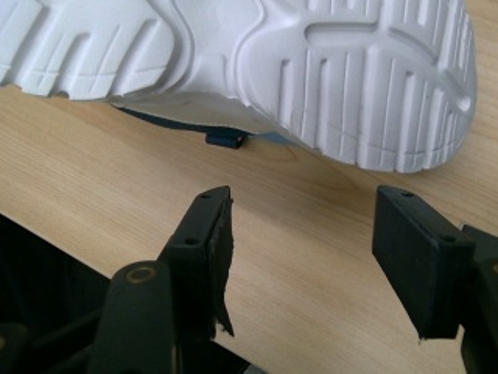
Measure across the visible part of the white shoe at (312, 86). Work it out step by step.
True size ≈ 18.5 cm
Edge pixels: (19, 86), (475, 86)
Apparent size = 475 − 19 = 456 px
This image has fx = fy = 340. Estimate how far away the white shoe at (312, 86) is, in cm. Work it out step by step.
Depth = focal length × true size / apparent size = 340 × 18.5 / 456 = 13.8 cm
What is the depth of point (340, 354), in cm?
19.0
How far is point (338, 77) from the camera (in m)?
0.129
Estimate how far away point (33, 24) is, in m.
0.106
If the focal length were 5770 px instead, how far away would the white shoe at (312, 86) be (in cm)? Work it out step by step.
Depth = focal length × true size / apparent size = 5770 × 18.5 / 456 = 234.1 cm
